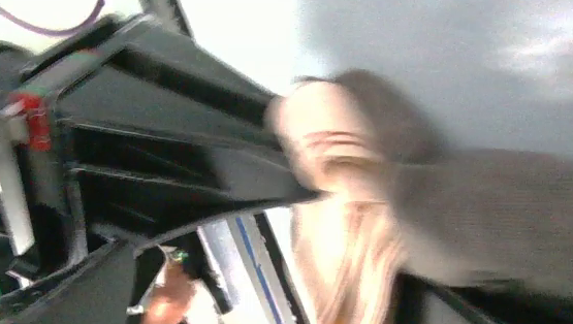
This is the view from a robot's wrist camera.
If I'm looking through this camera, how far away is point (168, 105)?
13.4 cm
How far away from the viewer does point (86, 139) sit?
13.6 cm
Determine whether point (213, 105) is positioned farther from the camera than point (513, 91). Return a boolean.
true
Could you estimate how far point (97, 70) is from the camera?
13.7 cm
which one is more distant point (307, 100) or point (283, 304)
point (283, 304)
So how far is point (283, 304) from point (86, 139)?
26.3 cm
